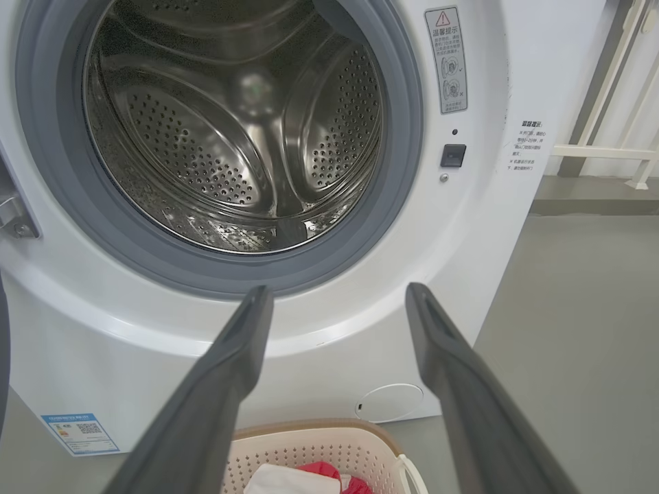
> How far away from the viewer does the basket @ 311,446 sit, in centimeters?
42.7 centimeters
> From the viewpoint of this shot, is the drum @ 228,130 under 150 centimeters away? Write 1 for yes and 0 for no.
1
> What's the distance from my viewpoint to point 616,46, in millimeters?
1200 millimeters
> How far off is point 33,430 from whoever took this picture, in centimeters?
53.5 centimeters
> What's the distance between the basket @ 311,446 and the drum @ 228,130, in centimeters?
54.2 centimeters
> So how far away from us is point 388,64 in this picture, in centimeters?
27.6 centimeters
